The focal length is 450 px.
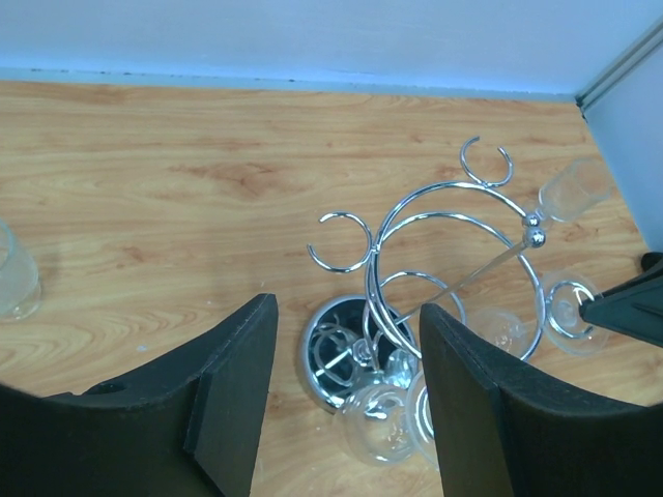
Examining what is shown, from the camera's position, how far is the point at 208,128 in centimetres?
59.9

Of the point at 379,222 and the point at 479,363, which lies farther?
the point at 379,222

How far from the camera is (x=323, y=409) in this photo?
493mm

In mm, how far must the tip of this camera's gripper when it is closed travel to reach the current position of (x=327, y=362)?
363

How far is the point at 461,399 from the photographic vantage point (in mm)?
91

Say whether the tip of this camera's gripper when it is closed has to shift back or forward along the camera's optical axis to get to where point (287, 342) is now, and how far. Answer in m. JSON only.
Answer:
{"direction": "forward", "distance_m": 0.363}

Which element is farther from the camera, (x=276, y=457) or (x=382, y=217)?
(x=382, y=217)

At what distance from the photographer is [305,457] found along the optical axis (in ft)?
1.533

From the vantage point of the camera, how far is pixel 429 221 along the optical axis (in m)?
0.641

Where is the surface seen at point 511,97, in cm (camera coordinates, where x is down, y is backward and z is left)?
(-27.9, -81.5, -33.4)

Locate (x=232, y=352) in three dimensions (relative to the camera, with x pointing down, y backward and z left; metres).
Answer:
(0.022, -0.096, 0.021)

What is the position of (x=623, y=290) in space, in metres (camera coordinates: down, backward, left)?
(0.033, -0.341, -0.231)

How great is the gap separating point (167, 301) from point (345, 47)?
17.07 inches

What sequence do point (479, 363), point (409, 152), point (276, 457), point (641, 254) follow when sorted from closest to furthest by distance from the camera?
point (479, 363), point (276, 457), point (409, 152), point (641, 254)

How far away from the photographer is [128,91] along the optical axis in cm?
58.7

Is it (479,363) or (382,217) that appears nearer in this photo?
(479,363)

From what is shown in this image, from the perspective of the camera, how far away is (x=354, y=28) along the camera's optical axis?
62.4cm

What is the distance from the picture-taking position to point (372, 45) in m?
0.660

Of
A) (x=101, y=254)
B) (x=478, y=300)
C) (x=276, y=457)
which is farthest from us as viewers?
(x=478, y=300)

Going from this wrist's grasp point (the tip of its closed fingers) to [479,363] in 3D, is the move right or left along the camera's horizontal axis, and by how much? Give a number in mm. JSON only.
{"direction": "right", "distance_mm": 25}

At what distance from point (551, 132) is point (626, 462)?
0.888m

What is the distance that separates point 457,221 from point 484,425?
609 millimetres

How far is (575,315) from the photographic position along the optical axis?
0.344m

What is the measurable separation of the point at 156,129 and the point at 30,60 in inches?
6.55

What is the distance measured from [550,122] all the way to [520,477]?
89.2 cm

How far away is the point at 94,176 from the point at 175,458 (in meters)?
0.539

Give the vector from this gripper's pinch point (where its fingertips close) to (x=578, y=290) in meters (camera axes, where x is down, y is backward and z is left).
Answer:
(0.014, -0.199, -0.193)
